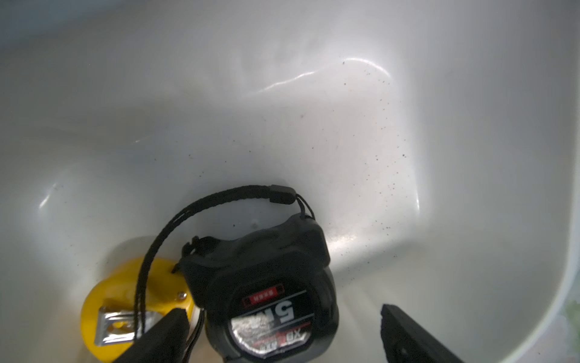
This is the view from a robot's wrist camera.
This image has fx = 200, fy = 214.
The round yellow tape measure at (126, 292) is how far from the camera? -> 104 mm
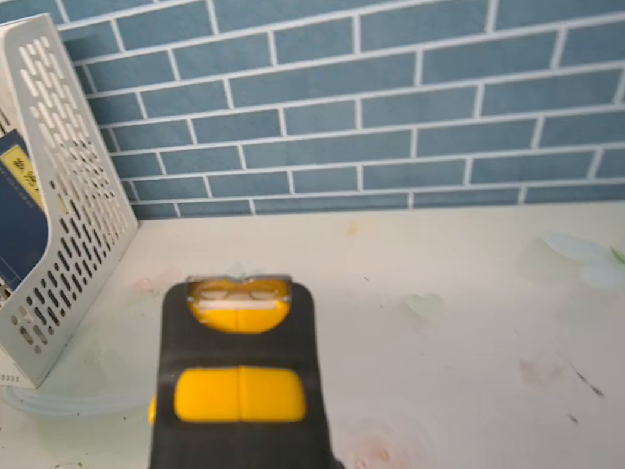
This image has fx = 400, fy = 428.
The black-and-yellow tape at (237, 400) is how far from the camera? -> 69 mm
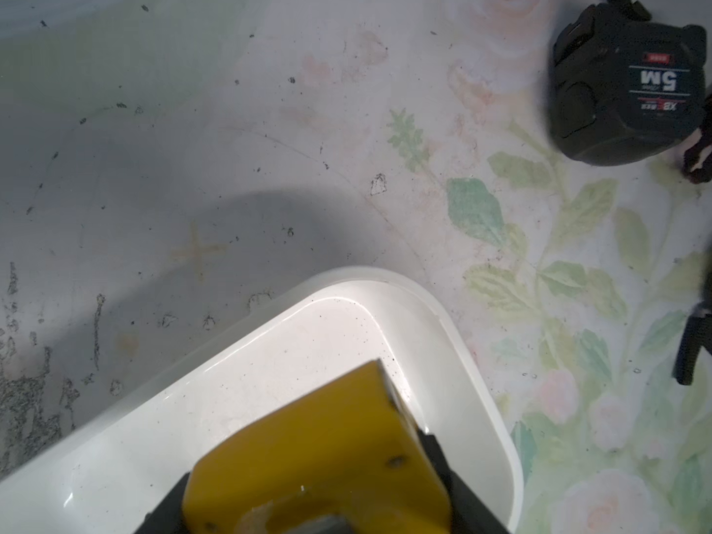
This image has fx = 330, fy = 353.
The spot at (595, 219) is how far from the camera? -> 249 mm
